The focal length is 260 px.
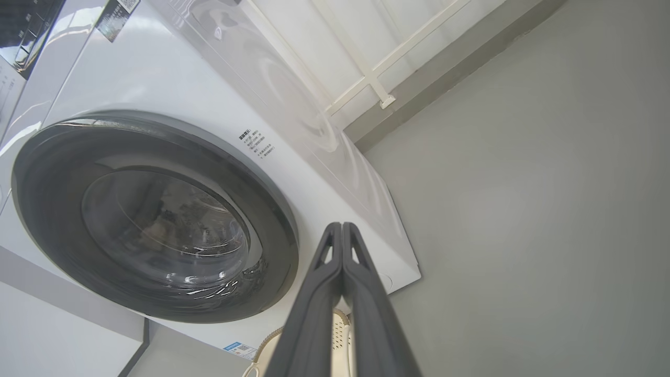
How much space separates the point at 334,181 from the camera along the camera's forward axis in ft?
1.51

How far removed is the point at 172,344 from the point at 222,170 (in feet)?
4.80

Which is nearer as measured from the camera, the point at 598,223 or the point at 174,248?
the point at 598,223

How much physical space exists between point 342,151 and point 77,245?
586 mm

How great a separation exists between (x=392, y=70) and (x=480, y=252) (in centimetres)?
106.0

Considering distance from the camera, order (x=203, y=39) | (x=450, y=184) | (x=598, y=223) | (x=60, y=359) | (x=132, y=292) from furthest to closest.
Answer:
(x=60, y=359), (x=450, y=184), (x=132, y=292), (x=598, y=223), (x=203, y=39)

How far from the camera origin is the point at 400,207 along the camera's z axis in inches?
33.03

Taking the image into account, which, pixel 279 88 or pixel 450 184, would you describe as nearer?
pixel 279 88

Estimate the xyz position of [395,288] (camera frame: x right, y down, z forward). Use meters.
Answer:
(0.146, 0.185, 0.608)

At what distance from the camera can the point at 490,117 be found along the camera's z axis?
823 mm

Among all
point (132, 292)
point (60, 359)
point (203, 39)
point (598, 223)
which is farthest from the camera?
point (60, 359)

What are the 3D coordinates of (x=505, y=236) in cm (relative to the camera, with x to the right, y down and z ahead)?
(37.0, 5.7, 54.7)

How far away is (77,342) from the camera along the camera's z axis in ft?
4.83

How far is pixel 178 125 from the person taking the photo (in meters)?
0.35

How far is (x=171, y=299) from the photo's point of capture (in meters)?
0.56

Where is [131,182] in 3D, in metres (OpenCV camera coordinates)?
(-0.377, -0.053, 0.467)

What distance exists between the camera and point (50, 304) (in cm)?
138.0

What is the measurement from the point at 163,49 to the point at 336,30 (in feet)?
3.21

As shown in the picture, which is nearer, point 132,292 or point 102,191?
point 102,191

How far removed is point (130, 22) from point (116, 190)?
1.017 feet

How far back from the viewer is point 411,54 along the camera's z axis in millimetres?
1223

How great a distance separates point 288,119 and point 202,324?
1.866 feet

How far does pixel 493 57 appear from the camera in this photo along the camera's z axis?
102.1 centimetres
